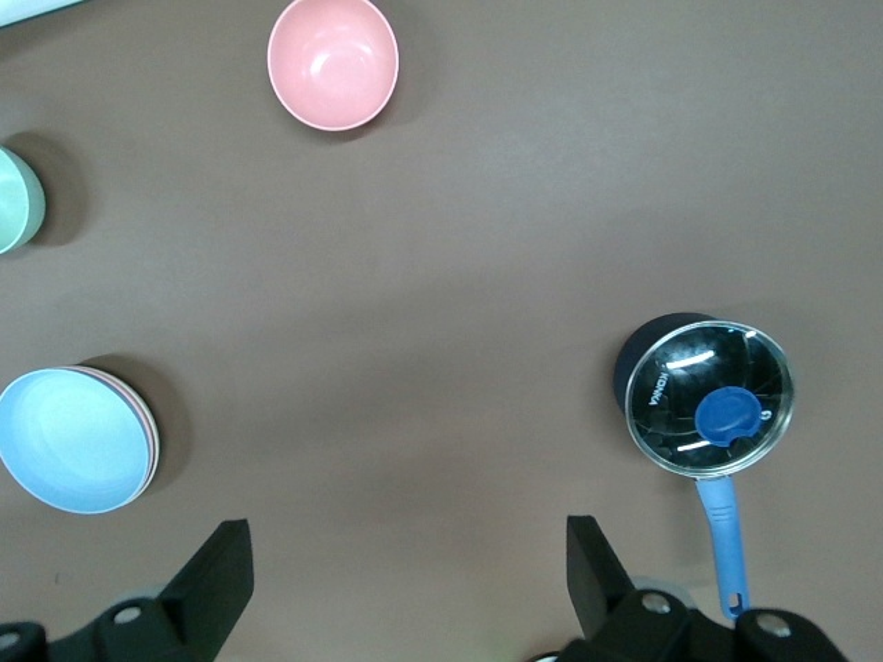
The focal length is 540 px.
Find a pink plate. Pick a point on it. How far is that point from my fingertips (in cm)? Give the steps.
Where the fingertips would meet: pixel (409, 527), depth ≈ 16.4 cm
Pink plate: pixel (333, 54), depth ≈ 58.0 cm
Ahead = object depth − fingertip depth = 58.0 − 16.4 = 41.6 cm
Right of the fingertips ≈ -11.2 cm
Down from the fingertips ≈ -36.5 cm
Straight-line distance = √(ahead² + right² + down²) = √(41.6² + (-11.2)² + (-36.5)²) = 56.5 cm
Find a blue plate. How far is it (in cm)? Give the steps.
Position in the image: (75, 444)
Opposite edges: (75, 371), (75, 512)
Span in the image = 512 − 371 = 141 px
Physical span ≈ 18.8 cm
Depth = focal length × physical span ÷ span in the image = 540 × 18.8 ÷ 141 = 72.0 cm
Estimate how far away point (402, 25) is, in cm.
57.9
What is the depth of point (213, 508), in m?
0.718
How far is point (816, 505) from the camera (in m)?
0.650
